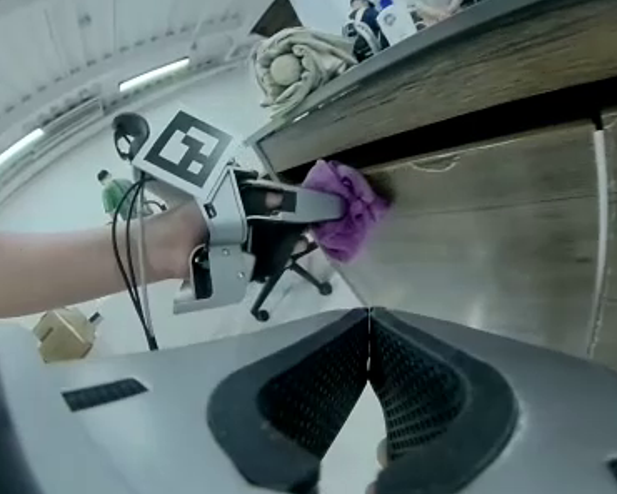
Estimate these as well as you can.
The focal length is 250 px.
Seen from the camera, the spot at pixel (501, 204) lies at a depth of 16.9 cm.
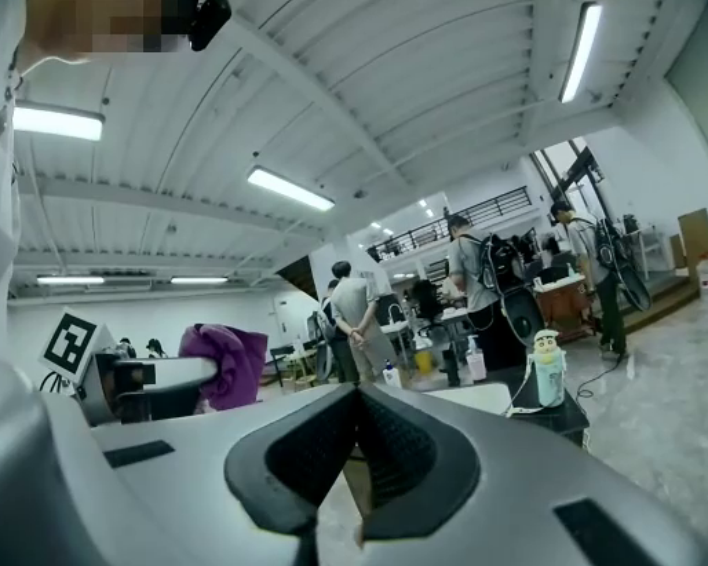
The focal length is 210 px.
Seen from the camera, the spot at pixel (349, 167) lies at a depth of 239.9 cm.
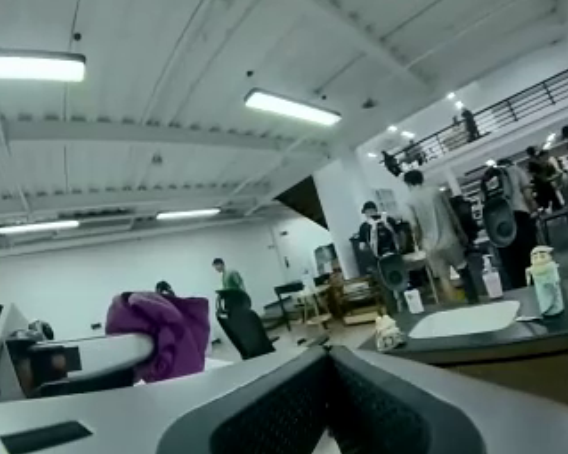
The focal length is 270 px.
Seen from the camera, the spot at pixel (314, 314) lies at a depth of 406.1 cm.
